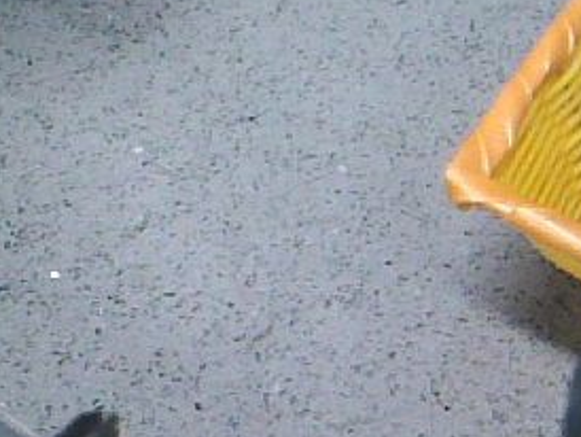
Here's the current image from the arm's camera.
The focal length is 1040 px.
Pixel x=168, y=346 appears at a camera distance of 0.36 meters.
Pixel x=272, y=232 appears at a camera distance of 0.38 meters.
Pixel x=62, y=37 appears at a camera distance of 0.45 meters.
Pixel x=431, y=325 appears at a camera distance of 0.36 meters.
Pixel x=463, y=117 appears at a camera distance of 0.42 meters.
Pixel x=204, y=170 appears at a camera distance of 0.40 meters.
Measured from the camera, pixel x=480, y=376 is 0.35 meters away.
